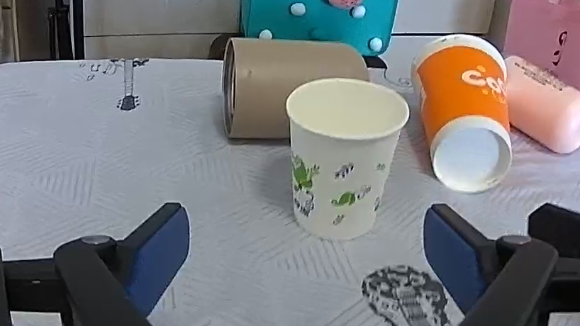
Query: Hey, can you tell me if the orange cup is wider than 5 cm? (yes/no)
Result: yes
Query: Which way must the orange cup move to reach the pink bottle, left or right?
Result: right
Query: Measured against the tan cylinder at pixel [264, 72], does the orange cup sit left or right in the frame?
Result: right
